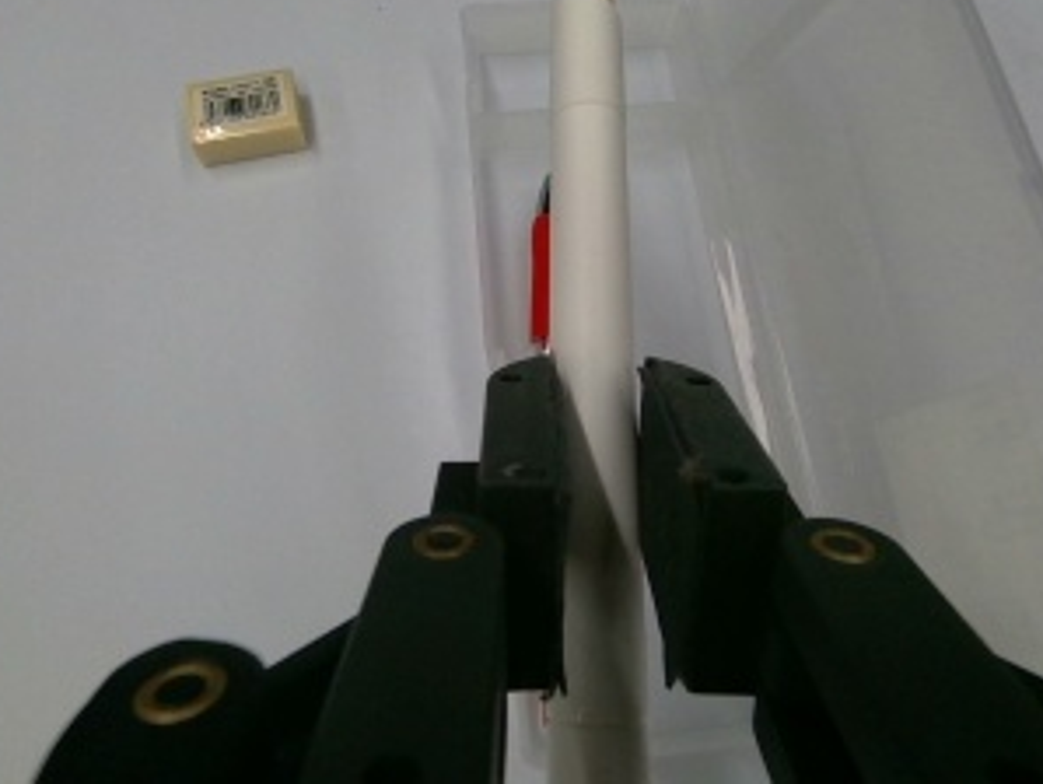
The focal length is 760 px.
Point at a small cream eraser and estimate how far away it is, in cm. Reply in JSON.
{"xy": [246, 124], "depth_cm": 22.5}
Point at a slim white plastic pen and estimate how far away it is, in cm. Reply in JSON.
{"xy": [596, 733], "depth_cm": 8.2}
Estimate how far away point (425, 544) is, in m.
0.067
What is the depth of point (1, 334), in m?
0.212
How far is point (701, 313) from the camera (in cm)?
21.9
